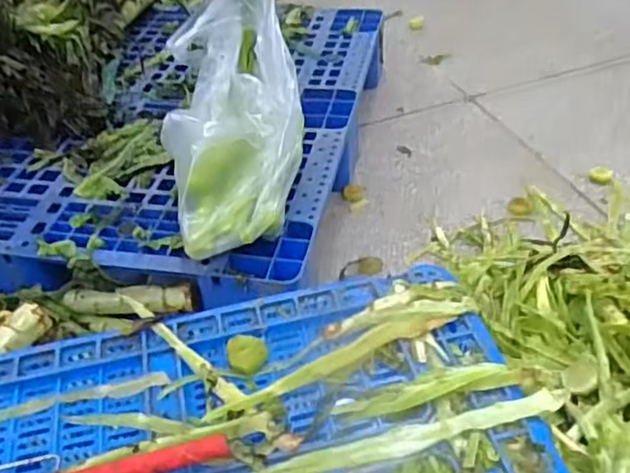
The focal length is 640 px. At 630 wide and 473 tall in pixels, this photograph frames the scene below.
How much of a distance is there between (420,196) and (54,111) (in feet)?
2.458

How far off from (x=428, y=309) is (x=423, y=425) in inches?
4.73

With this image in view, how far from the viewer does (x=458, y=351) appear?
1.829ft

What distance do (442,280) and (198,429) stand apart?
274mm

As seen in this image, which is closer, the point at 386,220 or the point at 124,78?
the point at 386,220

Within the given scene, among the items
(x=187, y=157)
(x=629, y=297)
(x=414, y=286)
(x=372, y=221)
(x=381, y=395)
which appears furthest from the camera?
(x=372, y=221)

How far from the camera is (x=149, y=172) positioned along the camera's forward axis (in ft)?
3.839

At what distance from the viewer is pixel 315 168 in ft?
3.779

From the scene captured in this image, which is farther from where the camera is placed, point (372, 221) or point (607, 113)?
point (607, 113)

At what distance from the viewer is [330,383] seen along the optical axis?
0.542m

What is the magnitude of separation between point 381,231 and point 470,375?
72.4cm

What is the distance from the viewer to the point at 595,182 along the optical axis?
1.323 m

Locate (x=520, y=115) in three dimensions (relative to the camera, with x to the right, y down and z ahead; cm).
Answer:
(47.2, -27.8, 150.5)

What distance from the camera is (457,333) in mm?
569

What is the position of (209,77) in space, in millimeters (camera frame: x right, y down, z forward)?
(-190, -285, 1156)

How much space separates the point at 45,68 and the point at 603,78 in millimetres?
1264

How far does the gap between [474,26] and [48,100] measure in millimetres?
1438

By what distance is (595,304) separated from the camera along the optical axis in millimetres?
787

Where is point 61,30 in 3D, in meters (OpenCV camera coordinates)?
(-0.490, -0.397, 1.239)

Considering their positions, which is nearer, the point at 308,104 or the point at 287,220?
the point at 287,220

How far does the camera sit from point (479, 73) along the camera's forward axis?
2.031m

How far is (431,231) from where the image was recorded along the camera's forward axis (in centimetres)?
122.5

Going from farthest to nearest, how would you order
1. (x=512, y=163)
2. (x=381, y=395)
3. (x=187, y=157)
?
(x=512, y=163)
(x=187, y=157)
(x=381, y=395)
